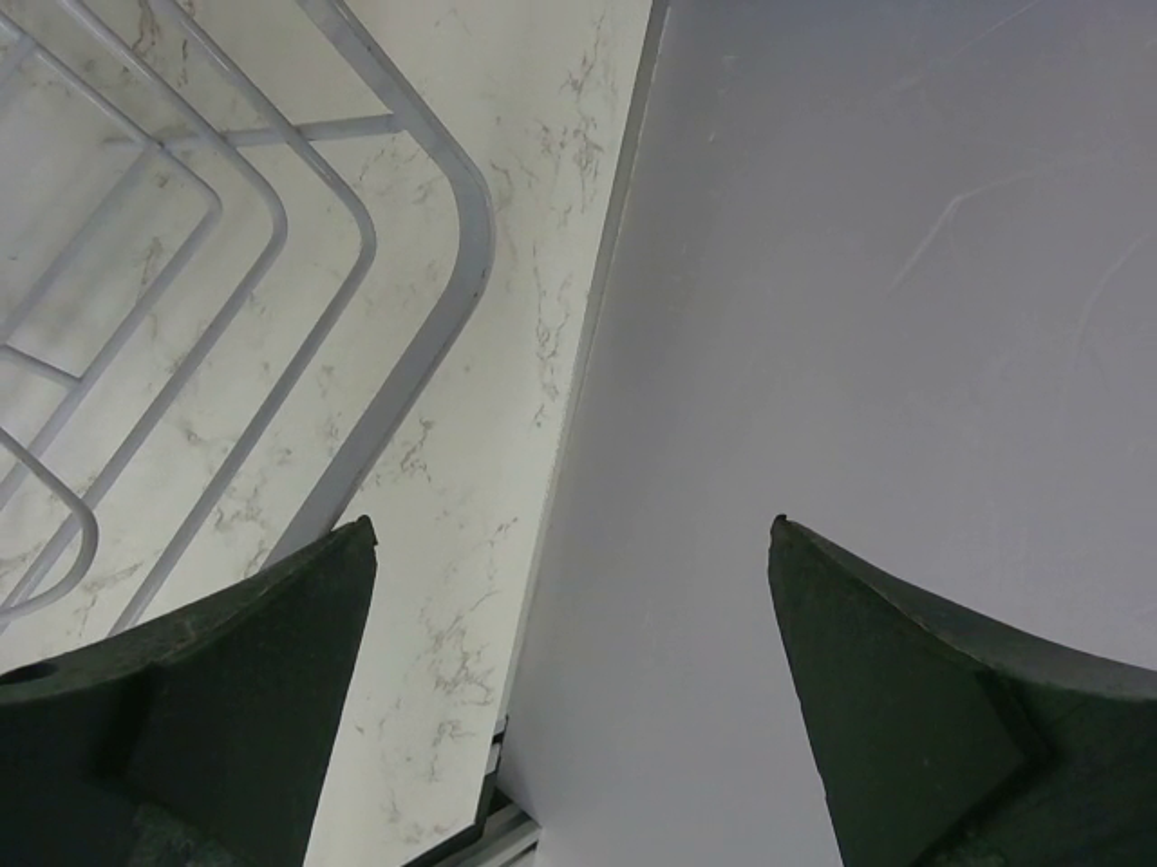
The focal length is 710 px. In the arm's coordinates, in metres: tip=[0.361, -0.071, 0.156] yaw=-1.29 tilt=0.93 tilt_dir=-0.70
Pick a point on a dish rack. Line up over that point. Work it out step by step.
Dish rack: at (167, 149)
Where the gripper would land: (249, 384)
Error right in the image ~ -0.012 m
Error up in the image ~ 0.074 m
Image right, in the arm's axes = (cos(yaw), sin(yaw)) = (cos(-1.29), sin(-1.29)) = (0.277, -0.961)
Image up, in the arm's axes = (-sin(yaw), cos(yaw)) = (0.961, 0.277)
Move = error right * image right + error up * image up = -0.012 * (0.277, -0.961) + 0.074 * (0.961, 0.277) = (0.068, 0.032) m
New position = tip + move = (0.361, -0.071) + (0.068, 0.032) = (0.429, -0.039) m
Length of the move = sqrt(0.068**2 + 0.032**2) = 0.075 m
Already lined up (within 0.02 m)? 0.075 >= 0.02, so no
